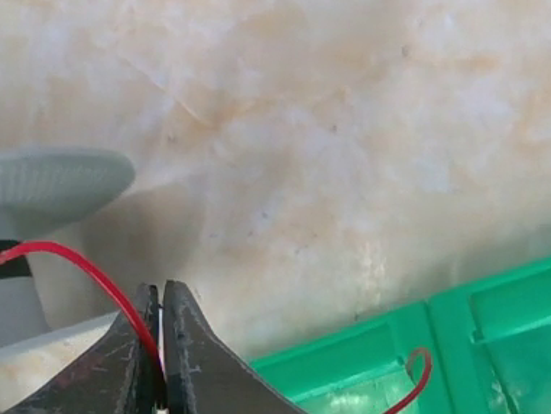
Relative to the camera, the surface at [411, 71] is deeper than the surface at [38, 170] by 7 centimeters.
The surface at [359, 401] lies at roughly 30 centimeters from the camera.
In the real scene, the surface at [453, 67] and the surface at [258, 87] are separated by 9 centimeters, point to point.
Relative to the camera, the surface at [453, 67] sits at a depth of 29 centimeters.
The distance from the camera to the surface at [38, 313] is 26 centimeters.
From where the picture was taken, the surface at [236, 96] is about 32 centimeters away.
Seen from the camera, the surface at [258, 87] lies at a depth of 32 centimeters.
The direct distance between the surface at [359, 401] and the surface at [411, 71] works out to 15 centimeters.
